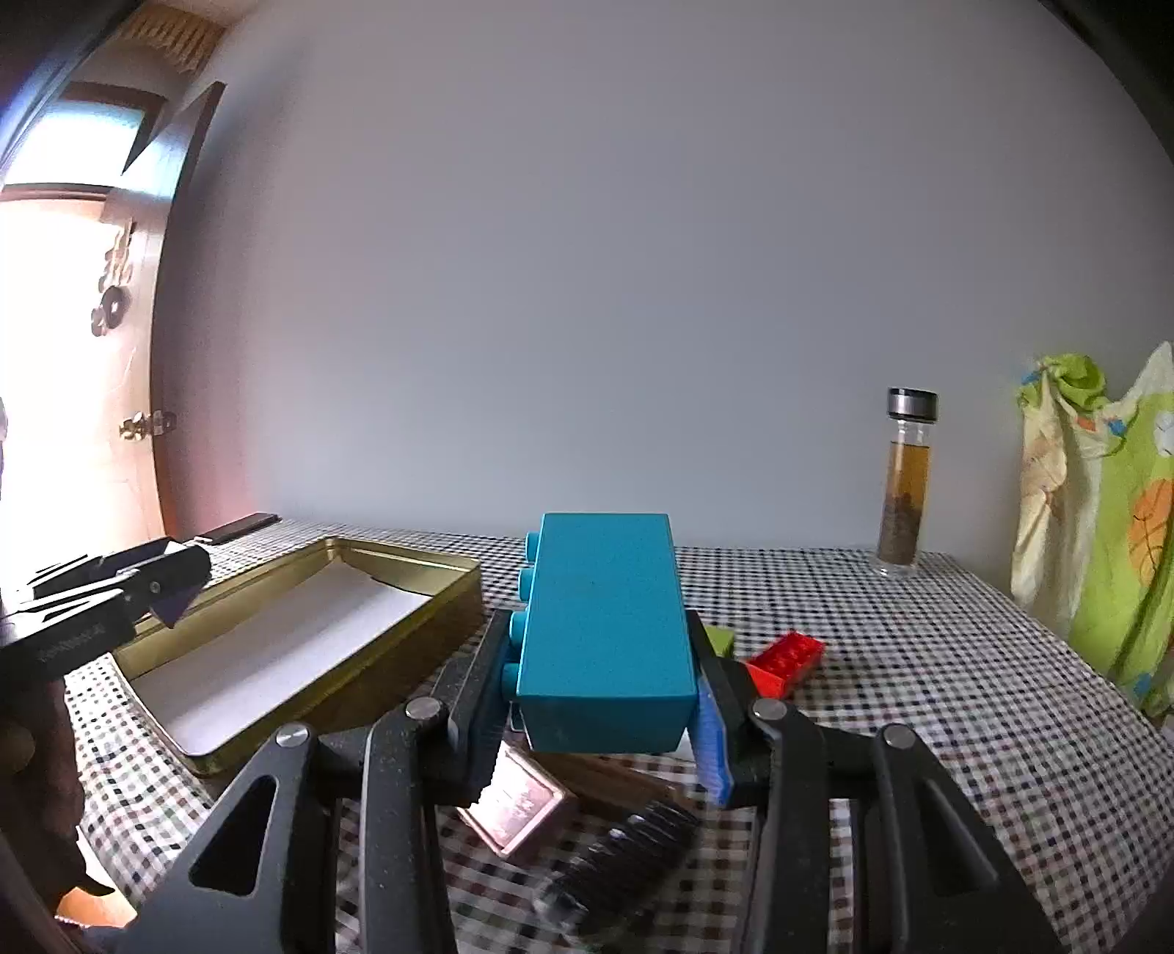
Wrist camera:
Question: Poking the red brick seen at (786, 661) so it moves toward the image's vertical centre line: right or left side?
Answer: right

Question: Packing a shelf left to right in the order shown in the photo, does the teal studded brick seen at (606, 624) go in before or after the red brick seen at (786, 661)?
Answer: before

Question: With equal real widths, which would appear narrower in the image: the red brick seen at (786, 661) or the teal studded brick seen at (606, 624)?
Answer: the red brick

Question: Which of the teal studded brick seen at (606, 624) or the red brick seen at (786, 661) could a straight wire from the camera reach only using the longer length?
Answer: the red brick

